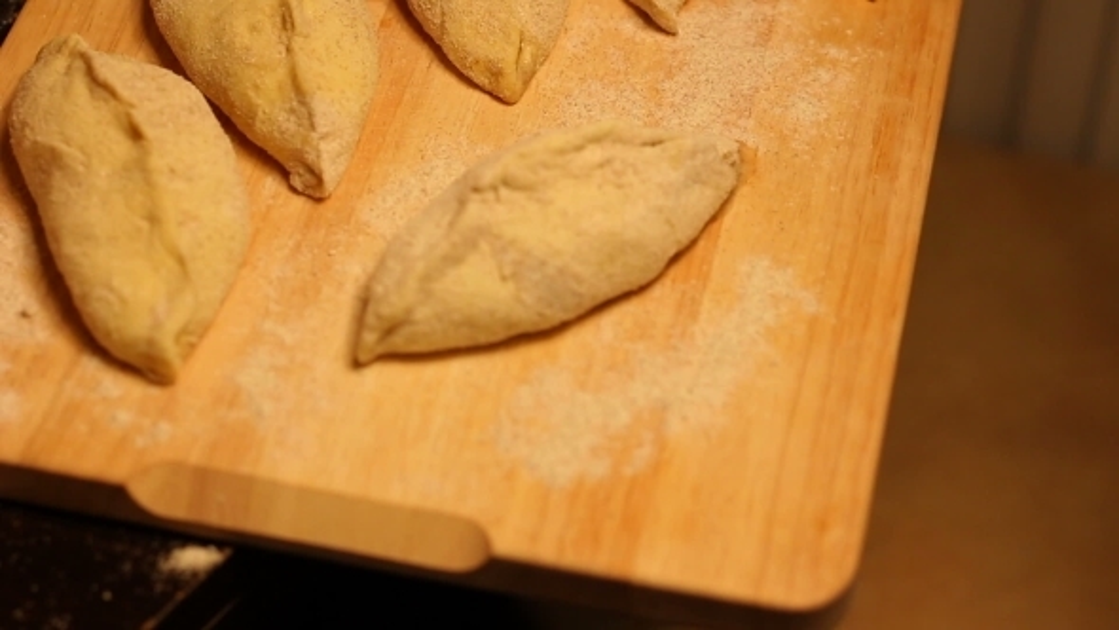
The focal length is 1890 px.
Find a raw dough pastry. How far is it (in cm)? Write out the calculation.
Position in the image: (543, 234)
Edge pixels: (361, 329), (736, 143)
Apparent size = sqrt((736 - 361)^2 + (329 - 143)^2) = 419 px
Actual size: about 12.2 cm
Distance from the camera = focal length * actual size / apparent size = 1890 * 12.2 / 419 = 55.0 cm
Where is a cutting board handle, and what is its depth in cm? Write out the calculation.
Position in the image: (308, 517)
Edge pixels: (129, 482), (486, 551)
Apparent size = sqrt((486 - 129)^2 + (551 - 482)^2) = 364 px
Actual size: about 10.1 cm
Distance from the camera = focal length * actual size / apparent size = 1890 * 10.1 / 364 = 52.4 cm
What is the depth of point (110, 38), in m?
0.629
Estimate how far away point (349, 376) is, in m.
0.547
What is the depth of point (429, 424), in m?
0.537
